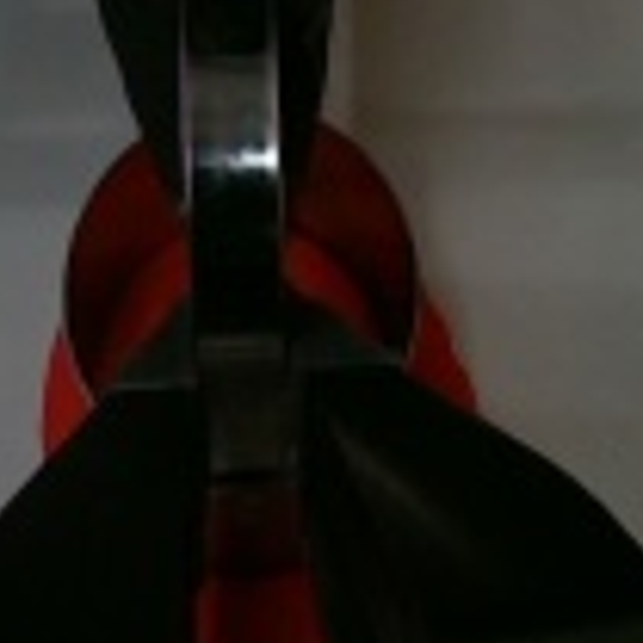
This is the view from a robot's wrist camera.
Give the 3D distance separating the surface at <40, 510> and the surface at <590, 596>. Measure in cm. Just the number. 5.4
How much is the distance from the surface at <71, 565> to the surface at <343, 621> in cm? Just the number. 4.2
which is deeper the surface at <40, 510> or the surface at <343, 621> surface at <343, 621>
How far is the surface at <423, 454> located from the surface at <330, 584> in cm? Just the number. 2.3
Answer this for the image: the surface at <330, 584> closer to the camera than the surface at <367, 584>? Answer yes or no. No
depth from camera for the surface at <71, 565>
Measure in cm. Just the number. 8.9
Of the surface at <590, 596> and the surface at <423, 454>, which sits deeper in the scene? surface at <423, 454>
